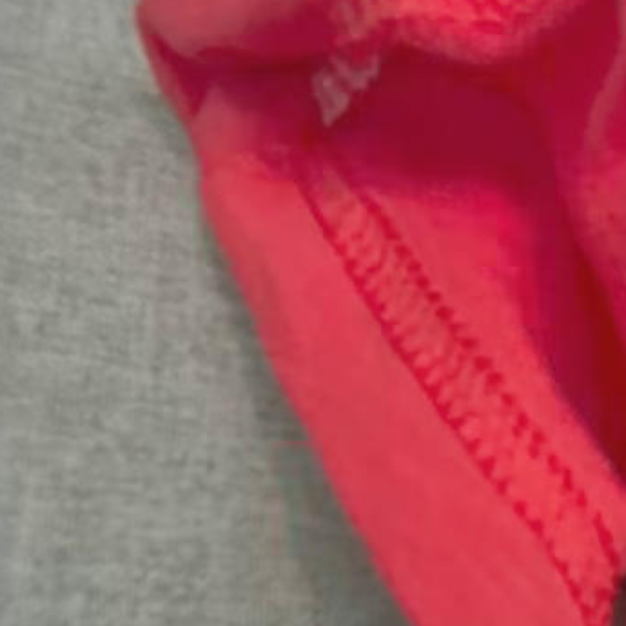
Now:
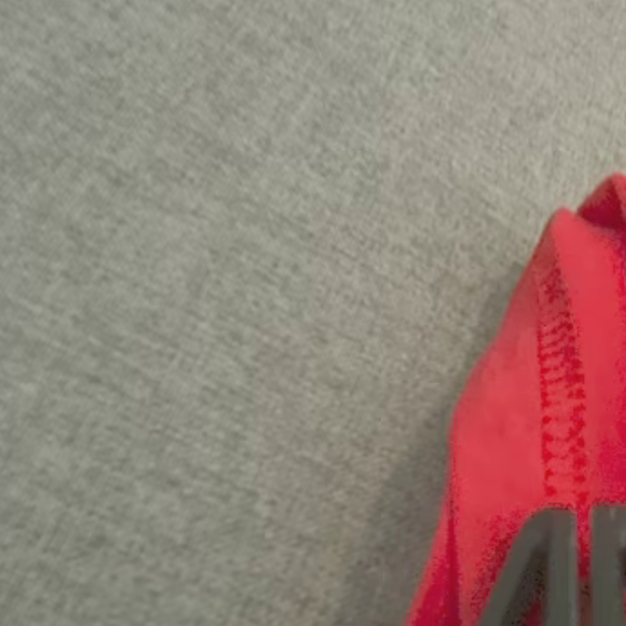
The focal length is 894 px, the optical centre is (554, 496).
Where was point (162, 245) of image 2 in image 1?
out of view
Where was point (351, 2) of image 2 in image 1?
[45, 246]
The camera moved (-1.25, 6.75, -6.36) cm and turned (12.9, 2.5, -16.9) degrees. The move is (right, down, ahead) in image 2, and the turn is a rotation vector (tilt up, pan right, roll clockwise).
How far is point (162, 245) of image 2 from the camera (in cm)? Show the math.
In image 1: out of view, so can't triangulate
Estimated depth ~ 11.9 cm
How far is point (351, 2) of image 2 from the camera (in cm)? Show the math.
In image 1: (45, 246)
Lens distortion: too large to triangulate
Estimated depth ~ 15.5 cm
